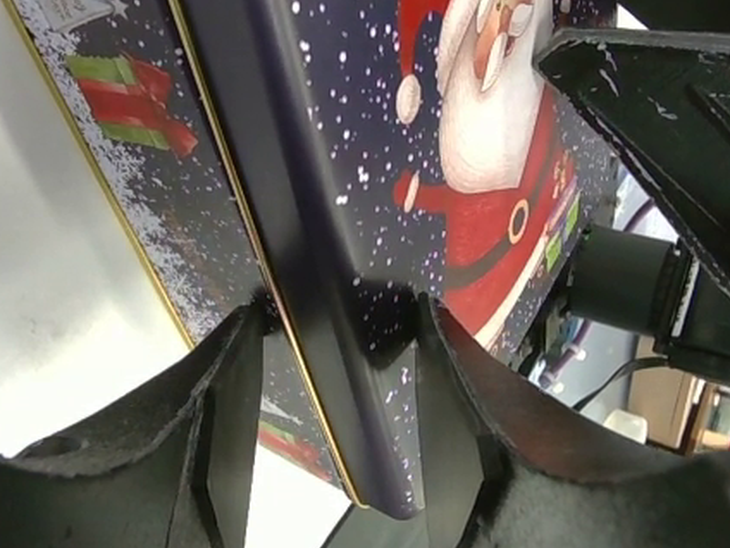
In this picture, how far from the camera is point (43, 516) (meters)? Roughly is fine.
=> 0.05 m
In this picture, how far from the camera is point (524, 111) (meters)? Roughly is fine.
=> 0.17 m
In this picture, how far from the camera is point (276, 376) (meters)? Roughly is fine.
=> 0.15 m
In this picture, how far from the camera is point (219, 347) (meters)? Roughly is fine.
=> 0.11 m
In this picture, how far from the camera is point (402, 442) (meters)? Roughly is fine.
=> 0.15 m
In this picture, how far from the camera is point (689, 528) (meters)? Roughly is fine.
=> 0.04 m
